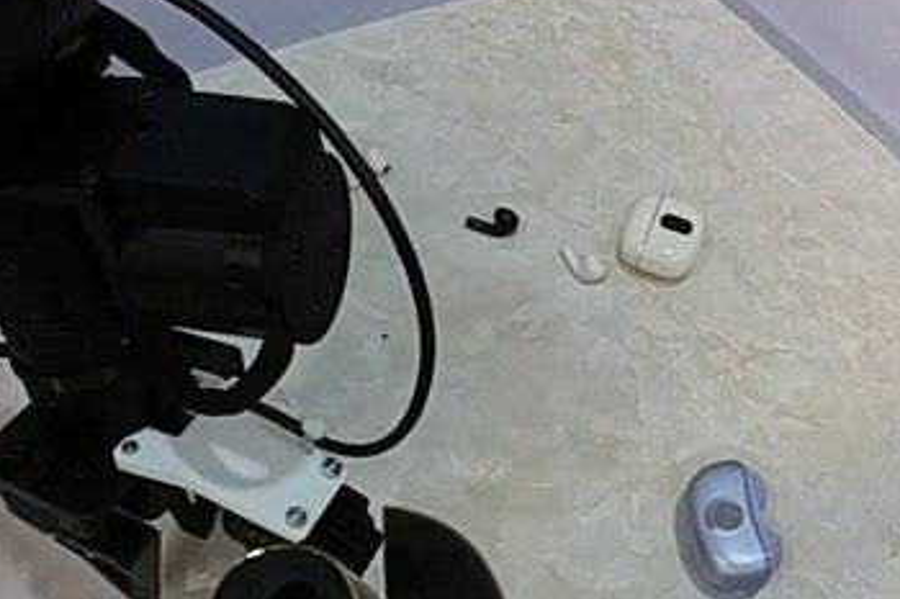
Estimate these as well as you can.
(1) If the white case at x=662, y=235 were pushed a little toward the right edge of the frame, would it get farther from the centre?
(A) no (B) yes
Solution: (B)
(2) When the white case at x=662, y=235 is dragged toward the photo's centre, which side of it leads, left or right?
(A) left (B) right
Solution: (A)
